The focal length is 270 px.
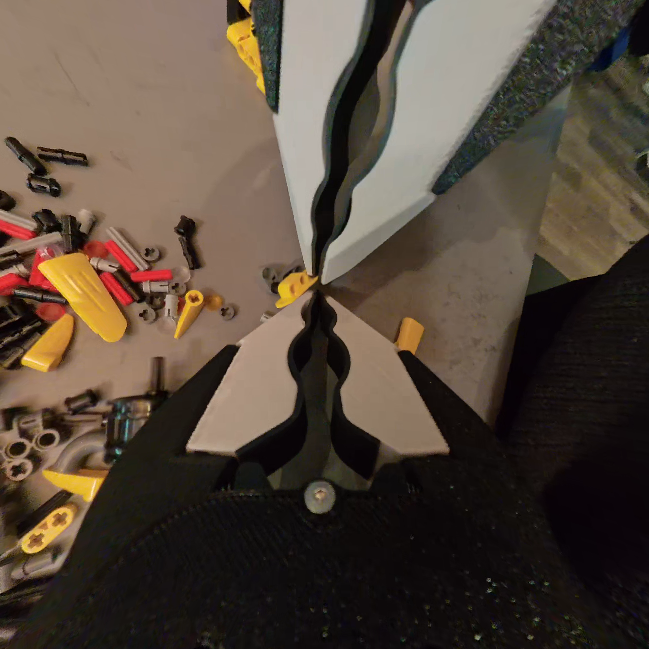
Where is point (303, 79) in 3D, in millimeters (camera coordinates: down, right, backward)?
(-72, -6, -80)

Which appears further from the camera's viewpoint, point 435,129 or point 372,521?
point 435,129

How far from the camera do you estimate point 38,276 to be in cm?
10.8

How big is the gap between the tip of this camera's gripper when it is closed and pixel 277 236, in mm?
44

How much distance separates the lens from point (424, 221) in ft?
0.637

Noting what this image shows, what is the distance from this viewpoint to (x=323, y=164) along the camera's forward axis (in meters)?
0.091

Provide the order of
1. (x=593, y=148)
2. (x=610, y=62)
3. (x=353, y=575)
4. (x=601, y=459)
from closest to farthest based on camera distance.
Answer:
(x=353, y=575), (x=601, y=459), (x=610, y=62), (x=593, y=148)

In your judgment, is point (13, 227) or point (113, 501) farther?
point (13, 227)

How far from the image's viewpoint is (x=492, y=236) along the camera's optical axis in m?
0.216

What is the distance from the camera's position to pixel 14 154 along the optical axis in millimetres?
117

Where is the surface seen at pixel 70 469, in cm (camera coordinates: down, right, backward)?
(5.3, -9.4, -10.0)

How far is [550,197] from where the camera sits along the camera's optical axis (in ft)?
5.168

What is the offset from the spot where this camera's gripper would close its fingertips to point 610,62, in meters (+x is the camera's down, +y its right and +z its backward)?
(-1.271, 1.401, -1.183)

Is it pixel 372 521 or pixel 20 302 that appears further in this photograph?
pixel 20 302

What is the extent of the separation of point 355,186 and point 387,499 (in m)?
0.088

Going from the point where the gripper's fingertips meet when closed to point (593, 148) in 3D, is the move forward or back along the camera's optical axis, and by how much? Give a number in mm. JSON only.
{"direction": "forward", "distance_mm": 1727}

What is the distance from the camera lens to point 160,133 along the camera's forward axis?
14.0cm

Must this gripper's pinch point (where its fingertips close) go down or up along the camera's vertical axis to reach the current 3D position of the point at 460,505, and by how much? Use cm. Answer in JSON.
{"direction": "down", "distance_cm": 5.1}

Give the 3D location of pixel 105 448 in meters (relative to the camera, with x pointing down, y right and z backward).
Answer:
(0.047, -0.083, -0.103)

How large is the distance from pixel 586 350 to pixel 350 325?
14.2 cm

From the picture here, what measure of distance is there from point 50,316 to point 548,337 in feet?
0.923

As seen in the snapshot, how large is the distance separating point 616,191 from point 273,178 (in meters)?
2.794

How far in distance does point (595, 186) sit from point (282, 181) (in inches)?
101.00

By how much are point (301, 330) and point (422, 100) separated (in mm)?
77

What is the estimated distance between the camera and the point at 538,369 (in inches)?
6.49

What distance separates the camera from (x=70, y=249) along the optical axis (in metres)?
0.111

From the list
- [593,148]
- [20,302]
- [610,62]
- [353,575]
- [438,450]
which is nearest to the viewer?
[353,575]
